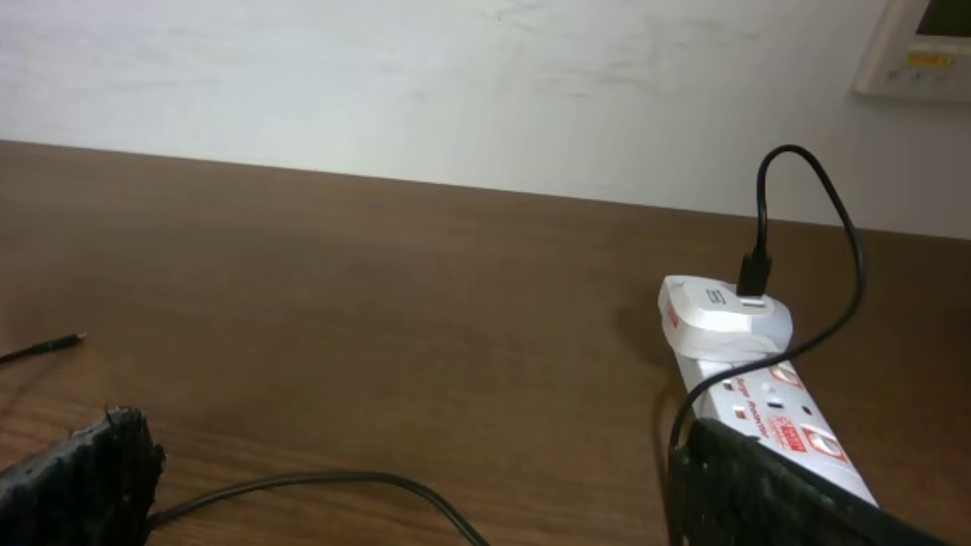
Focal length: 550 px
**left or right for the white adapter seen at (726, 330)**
Easy: right.

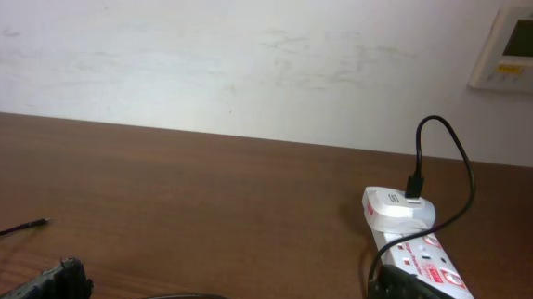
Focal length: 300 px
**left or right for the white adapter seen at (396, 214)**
Easy: right.

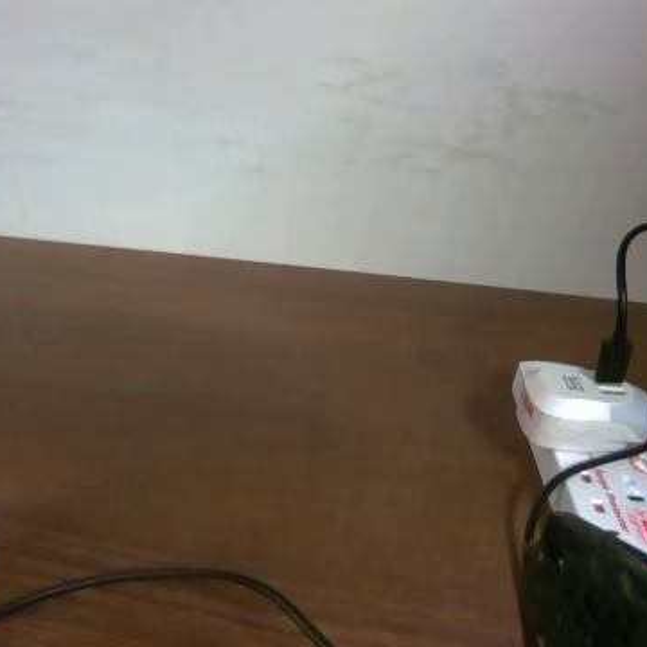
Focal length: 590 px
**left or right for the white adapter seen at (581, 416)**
Easy: right.

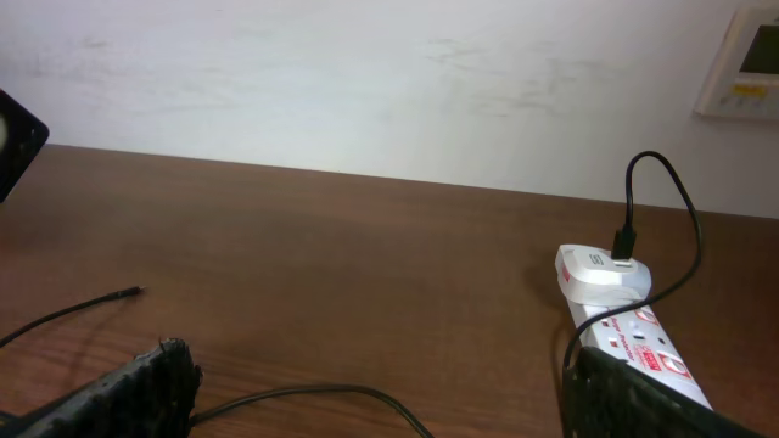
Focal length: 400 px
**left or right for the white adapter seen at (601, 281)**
Easy: right.

